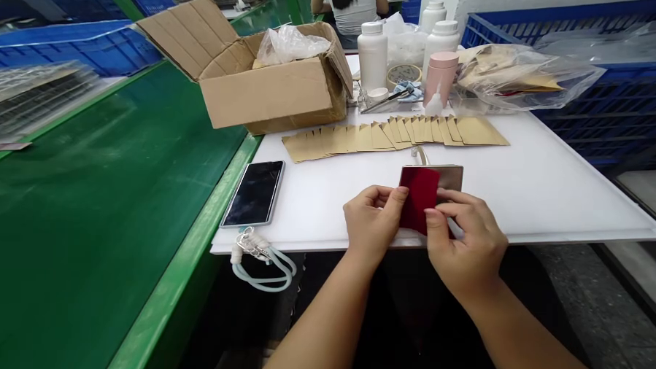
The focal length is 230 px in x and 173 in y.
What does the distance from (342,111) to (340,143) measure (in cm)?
9.4

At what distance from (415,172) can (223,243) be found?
0.29 m

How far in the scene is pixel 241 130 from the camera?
57.6 centimetres

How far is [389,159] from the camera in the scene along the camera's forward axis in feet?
1.35

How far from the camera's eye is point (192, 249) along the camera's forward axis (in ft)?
1.22

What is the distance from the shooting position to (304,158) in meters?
0.45

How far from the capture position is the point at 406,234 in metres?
0.32

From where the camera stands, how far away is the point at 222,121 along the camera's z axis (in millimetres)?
409

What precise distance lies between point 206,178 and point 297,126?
22.5cm

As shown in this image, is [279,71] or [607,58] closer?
[279,71]

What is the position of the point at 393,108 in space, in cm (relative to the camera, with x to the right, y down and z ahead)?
(15.8, -24.5, 53.1)

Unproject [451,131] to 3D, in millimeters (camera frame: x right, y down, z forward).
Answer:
(244, -138, 427)

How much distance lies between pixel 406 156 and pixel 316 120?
21.4 centimetres

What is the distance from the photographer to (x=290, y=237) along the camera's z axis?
0.35 metres

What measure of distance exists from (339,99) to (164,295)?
478mm

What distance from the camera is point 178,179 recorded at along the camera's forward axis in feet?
1.63

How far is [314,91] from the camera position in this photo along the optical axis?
36.7cm

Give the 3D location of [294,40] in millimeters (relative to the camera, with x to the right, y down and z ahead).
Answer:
(-72, -418, 486)

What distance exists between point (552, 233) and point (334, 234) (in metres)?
0.29

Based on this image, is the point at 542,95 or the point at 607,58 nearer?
the point at 542,95
